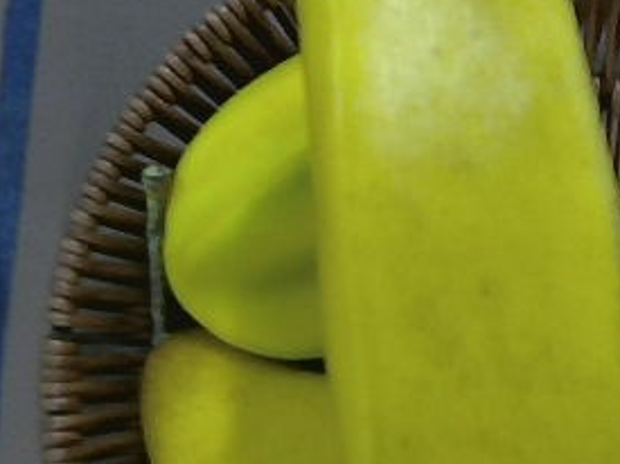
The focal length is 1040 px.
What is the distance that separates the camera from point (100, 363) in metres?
0.247

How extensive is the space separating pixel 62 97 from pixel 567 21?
195mm

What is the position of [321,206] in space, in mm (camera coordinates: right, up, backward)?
(1, 3, -126)

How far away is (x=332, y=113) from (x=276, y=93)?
0.345 ft

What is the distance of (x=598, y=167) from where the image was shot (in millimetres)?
120

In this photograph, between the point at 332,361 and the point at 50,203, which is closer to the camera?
the point at 332,361

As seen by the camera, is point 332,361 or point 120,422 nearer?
point 332,361

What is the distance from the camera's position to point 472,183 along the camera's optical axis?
0.383 feet

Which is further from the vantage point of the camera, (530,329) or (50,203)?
(50,203)

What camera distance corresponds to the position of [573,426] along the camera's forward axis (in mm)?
115

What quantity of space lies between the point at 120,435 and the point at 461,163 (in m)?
0.154

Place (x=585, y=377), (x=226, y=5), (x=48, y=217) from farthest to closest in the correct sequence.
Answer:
(x=48, y=217) > (x=226, y=5) > (x=585, y=377)

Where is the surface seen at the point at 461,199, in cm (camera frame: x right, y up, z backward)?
(1.7, 0.4, -11.7)

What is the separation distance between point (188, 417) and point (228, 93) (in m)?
0.079

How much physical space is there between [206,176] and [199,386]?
4.5cm

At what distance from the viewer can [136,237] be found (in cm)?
25.2

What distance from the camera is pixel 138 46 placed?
0.292 m

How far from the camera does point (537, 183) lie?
11.7cm

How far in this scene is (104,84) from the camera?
0.956ft

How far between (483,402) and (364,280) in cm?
1.9

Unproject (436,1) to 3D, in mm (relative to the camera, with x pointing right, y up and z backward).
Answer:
(15, 27, -120)

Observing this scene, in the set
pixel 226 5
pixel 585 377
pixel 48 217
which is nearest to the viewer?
pixel 585 377

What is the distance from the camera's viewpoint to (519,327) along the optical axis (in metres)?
0.115
